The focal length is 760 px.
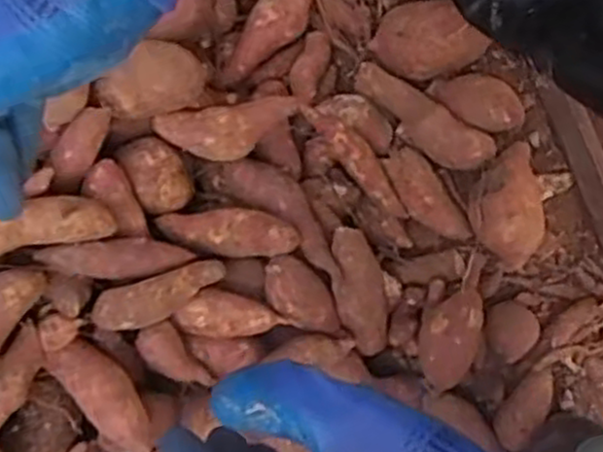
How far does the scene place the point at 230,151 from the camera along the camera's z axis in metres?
0.680

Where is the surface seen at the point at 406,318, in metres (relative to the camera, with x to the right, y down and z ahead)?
(0.101, 0.089, 0.729)

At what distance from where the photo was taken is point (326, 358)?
65.9 cm

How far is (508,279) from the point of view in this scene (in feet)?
2.422

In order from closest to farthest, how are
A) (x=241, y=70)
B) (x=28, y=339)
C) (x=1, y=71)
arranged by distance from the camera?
(x=1, y=71) → (x=28, y=339) → (x=241, y=70)

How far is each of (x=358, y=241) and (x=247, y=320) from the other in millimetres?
117

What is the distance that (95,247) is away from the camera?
0.606m

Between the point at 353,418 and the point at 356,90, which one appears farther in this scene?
the point at 356,90

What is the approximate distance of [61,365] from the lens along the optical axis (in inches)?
23.70

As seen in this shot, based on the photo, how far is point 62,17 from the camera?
1.023 feet

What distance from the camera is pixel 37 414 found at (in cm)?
60.1

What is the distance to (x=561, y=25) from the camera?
0.482m

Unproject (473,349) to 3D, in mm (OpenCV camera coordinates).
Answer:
(158, 113, 689)

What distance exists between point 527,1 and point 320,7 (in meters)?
0.341

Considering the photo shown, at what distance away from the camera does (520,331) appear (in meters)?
0.712

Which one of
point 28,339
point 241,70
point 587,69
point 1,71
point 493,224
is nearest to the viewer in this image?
point 1,71

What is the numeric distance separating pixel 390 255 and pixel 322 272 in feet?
0.351

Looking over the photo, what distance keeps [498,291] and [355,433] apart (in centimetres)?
50.1

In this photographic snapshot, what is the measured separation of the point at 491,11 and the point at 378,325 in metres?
0.312

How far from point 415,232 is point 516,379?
175mm

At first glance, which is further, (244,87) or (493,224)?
(244,87)

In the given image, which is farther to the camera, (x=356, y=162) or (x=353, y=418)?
(x=356, y=162)

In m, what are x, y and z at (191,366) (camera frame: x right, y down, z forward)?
(-0.090, 0.116, 0.641)
